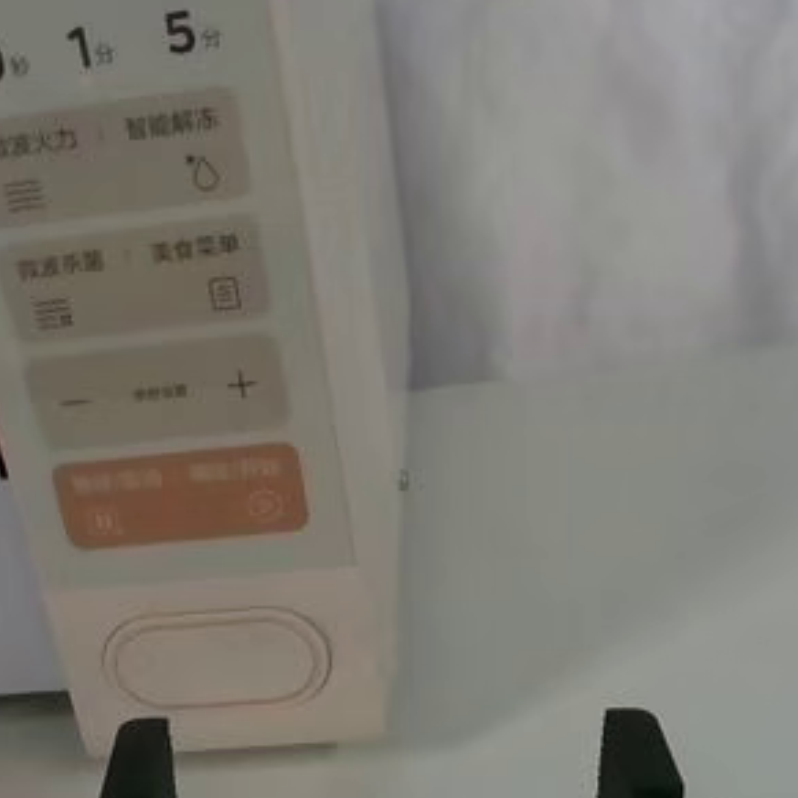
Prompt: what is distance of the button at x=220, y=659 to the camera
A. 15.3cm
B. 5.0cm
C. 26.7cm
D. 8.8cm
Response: C. 26.7cm

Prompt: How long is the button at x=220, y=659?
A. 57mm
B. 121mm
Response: A. 57mm

